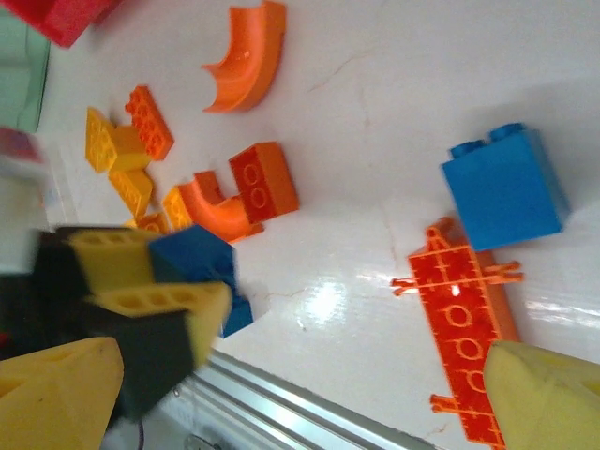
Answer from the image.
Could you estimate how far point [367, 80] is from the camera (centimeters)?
19.5cm.
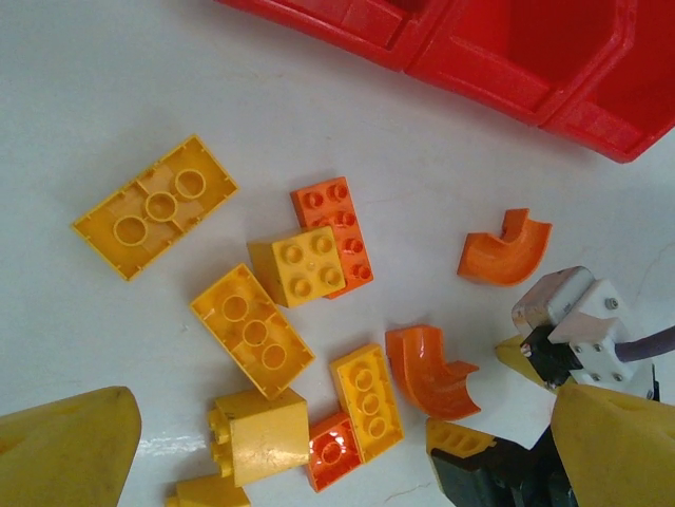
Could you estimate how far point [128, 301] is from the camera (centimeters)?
19.1cm.
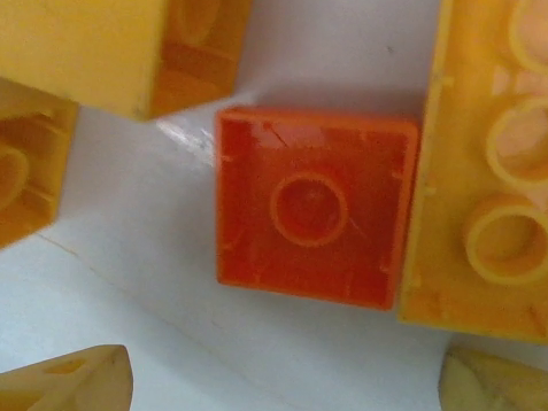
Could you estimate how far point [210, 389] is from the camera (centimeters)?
11.1cm.
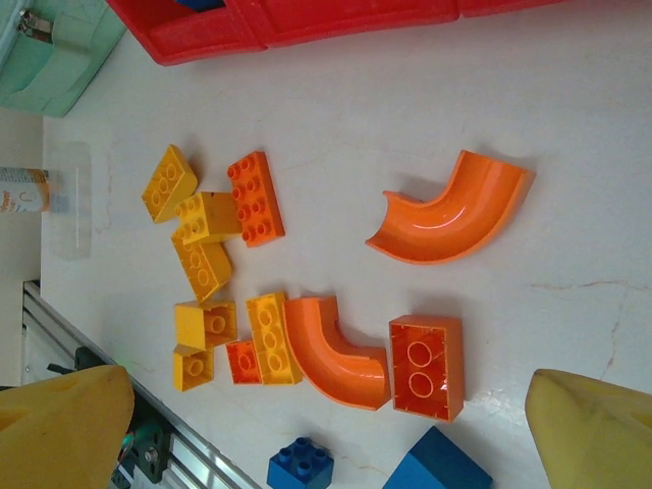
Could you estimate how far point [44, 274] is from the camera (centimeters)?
57.4cm.
